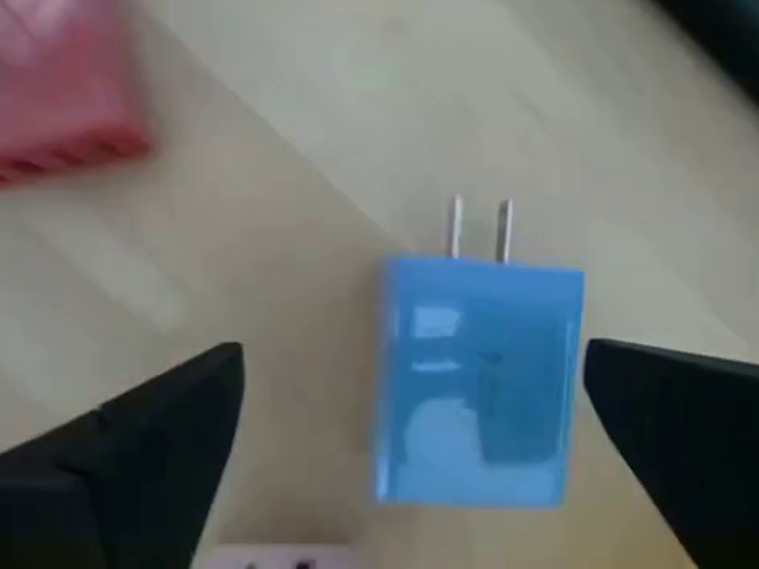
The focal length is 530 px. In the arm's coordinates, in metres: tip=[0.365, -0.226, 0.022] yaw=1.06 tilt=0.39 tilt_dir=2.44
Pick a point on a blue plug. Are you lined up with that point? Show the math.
Blue plug: pixel (481, 383)
Spot straight below the gripper: (418, 362)
Gap right in the image ≈ 0.014 m
Gap up in the image ≈ -0.005 m
Image right, in the arm's axes = (cos(yaw), sin(yaw)) = (cos(1.06), sin(1.06)) = (0.489, 0.872)
Image up, in the arm's axes = (-sin(yaw), cos(yaw)) = (-0.872, 0.489)
Move = gap right × image right + gap up × image up = 0.014 × (0.489, 0.872) + (-0.005) × (-0.872, 0.489) = (0.011, 0.010) m
Goal = tip + move = (0.365, -0.226) + (0.011, 0.010) = (0.376, -0.216) m
Length of the move = √(0.011² + 0.010²) = 0.015 m
Lined up (within 0.02 m)? 0.015 < 0.02, so yes
